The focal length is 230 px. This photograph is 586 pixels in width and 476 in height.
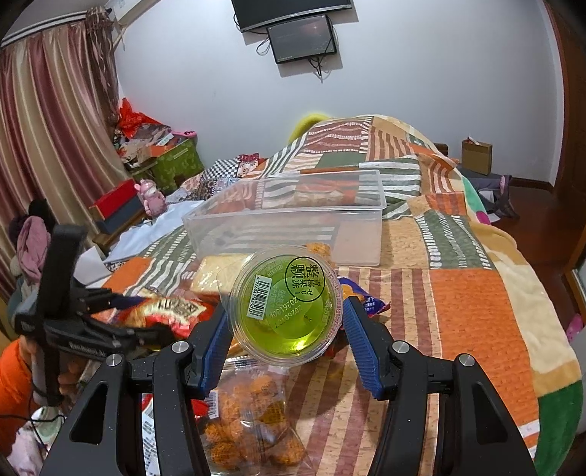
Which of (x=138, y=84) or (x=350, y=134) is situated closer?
(x=350, y=134)

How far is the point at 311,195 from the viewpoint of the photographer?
413 millimetres

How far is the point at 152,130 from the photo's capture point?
163.7 centimetres

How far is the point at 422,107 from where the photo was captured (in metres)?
1.20

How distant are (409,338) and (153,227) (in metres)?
0.97

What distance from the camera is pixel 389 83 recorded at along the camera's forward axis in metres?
1.17

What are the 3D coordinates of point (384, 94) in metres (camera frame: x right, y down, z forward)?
(0.585, -0.921, 1.221)

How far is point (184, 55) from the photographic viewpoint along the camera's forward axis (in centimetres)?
124.4

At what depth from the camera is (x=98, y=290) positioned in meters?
0.21

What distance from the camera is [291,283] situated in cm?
10.6

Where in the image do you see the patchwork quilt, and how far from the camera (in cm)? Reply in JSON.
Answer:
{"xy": [466, 315], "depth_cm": 16.8}

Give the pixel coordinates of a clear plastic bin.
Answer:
(294, 216)

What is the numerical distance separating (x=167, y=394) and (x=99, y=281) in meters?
0.93

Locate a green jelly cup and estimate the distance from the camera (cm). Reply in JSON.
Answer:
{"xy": [287, 307], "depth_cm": 10.3}

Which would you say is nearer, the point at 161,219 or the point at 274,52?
the point at 161,219

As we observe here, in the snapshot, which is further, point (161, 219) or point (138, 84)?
point (138, 84)

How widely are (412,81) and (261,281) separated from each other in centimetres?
162.3

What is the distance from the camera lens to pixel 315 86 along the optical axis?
1.30m

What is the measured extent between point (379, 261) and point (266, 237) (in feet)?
0.44

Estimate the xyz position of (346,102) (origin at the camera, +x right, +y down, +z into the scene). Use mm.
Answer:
(353, -885, 1324)
